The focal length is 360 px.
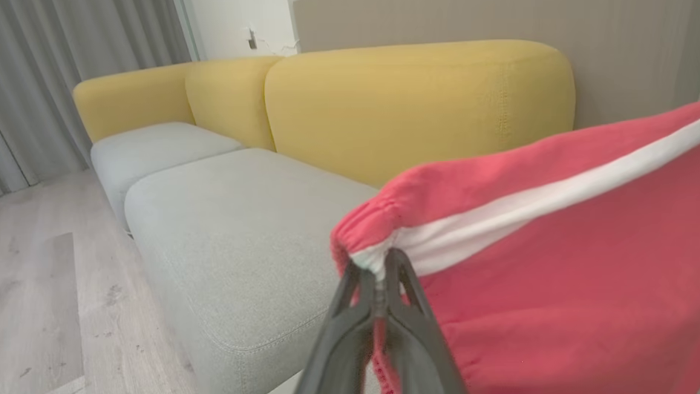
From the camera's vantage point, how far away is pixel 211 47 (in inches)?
107.41

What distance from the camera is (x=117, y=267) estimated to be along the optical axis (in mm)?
1482

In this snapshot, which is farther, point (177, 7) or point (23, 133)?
point (177, 7)

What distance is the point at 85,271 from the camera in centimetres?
148.4

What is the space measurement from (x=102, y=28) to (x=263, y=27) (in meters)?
1.664

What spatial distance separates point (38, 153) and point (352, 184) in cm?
289.9

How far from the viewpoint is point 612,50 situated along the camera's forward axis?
757 mm

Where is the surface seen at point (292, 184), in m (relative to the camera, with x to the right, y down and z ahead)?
(-0.160, -0.033, 1.050)

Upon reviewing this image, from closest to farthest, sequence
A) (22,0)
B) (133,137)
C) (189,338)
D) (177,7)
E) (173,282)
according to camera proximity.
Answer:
1. (189,338)
2. (173,282)
3. (133,137)
4. (22,0)
5. (177,7)

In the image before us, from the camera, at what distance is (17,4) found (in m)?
2.558

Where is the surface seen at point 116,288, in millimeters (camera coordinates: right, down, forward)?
(-852, 335, 1339)

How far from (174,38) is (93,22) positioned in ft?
1.824

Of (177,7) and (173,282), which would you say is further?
(177,7)

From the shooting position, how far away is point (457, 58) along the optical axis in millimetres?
783

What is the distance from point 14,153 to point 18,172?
13.8 cm

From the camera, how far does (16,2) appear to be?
100.43 inches

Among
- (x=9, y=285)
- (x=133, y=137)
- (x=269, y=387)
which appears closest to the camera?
(x=269, y=387)

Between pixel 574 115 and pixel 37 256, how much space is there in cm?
216.6

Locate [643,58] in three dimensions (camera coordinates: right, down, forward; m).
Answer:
(0.605, -0.289, 0.717)

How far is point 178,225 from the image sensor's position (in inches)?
36.11

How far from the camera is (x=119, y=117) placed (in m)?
2.315

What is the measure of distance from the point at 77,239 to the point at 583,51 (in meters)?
2.139

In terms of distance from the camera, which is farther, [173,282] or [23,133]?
[23,133]
